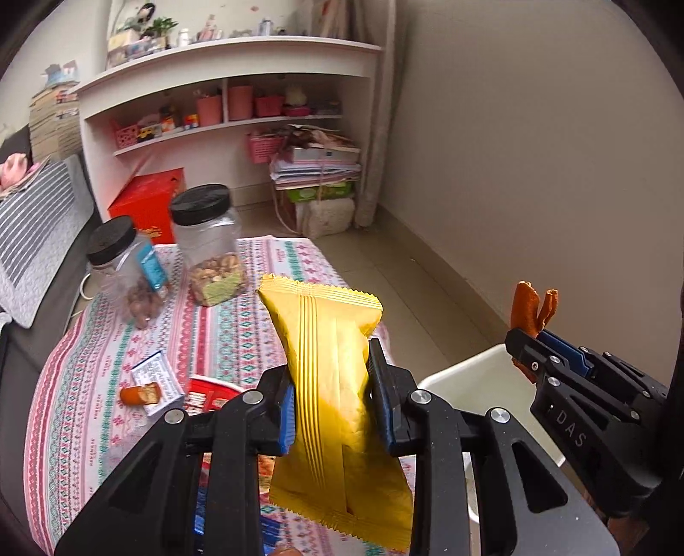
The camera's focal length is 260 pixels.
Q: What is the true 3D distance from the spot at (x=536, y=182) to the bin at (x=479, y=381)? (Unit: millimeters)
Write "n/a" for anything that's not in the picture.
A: ~461 mm
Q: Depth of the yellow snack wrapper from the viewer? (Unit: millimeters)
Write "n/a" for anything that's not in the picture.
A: ~88 mm
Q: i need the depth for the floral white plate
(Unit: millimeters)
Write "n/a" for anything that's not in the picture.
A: n/a
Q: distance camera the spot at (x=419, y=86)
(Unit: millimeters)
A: ~673 mm
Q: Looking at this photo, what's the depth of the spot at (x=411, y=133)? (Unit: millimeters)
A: ~796 mm
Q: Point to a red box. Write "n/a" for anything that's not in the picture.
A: (x=148, y=202)
